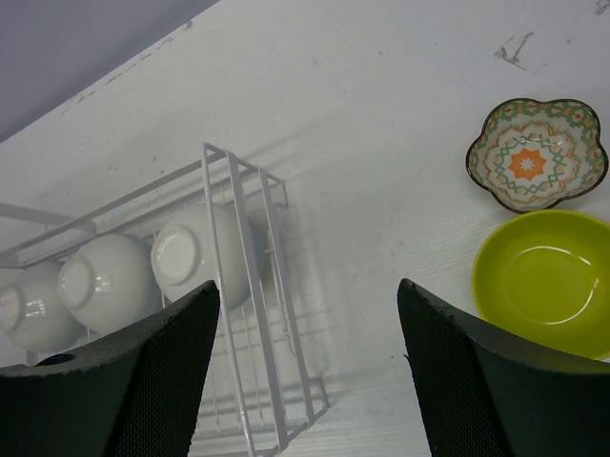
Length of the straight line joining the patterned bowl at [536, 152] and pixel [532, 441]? About 327 mm.
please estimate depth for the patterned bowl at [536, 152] About 326 mm.
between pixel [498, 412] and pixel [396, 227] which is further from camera Pixel [396, 227].
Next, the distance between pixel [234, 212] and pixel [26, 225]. About 478 mm.
